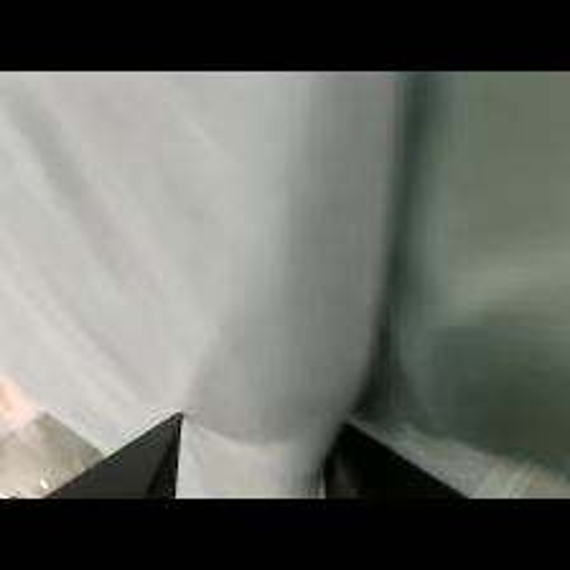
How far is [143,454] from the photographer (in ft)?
0.512

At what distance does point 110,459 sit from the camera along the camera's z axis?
0.501 ft

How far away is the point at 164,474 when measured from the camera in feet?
0.544
